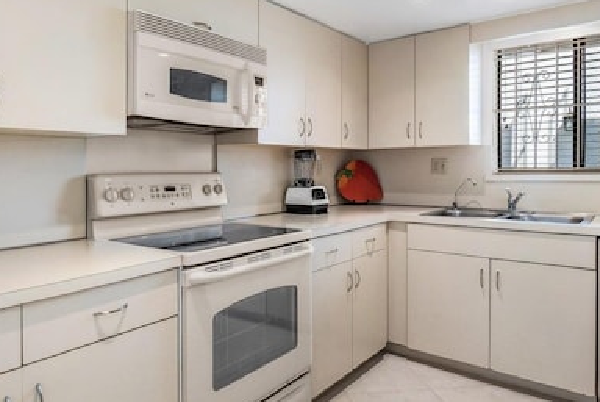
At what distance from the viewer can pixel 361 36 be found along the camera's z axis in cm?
325

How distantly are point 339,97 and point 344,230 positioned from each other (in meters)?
1.05

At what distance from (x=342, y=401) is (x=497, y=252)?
45.7 inches

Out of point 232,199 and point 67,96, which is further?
point 232,199

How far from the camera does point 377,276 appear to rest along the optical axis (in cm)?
285

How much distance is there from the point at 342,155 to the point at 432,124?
2.50 ft

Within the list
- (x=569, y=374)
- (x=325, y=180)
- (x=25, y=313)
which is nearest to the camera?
(x=25, y=313)

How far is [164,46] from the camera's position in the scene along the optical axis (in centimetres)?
180

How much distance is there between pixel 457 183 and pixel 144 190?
2241 mm

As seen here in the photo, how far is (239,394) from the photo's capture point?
1766mm

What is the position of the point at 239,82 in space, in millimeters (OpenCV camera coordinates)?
(-293, -571, 2158)

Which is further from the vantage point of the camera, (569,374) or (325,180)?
(325,180)

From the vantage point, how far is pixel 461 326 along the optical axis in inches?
108

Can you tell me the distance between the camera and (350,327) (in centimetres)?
259

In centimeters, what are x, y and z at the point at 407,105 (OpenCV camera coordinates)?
(75, -68, 327)

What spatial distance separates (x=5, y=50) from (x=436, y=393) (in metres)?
2.54

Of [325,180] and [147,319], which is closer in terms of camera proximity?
[147,319]

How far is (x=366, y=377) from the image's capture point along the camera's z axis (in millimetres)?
2729

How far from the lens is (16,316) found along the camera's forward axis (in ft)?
3.66

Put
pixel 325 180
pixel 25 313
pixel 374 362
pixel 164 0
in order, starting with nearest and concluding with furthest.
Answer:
pixel 25 313 < pixel 164 0 < pixel 374 362 < pixel 325 180

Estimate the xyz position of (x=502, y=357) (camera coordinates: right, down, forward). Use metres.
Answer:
(1.10, 0.85, 2.61)

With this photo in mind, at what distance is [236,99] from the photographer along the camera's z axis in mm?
2157

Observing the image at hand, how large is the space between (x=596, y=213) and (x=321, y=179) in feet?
5.61
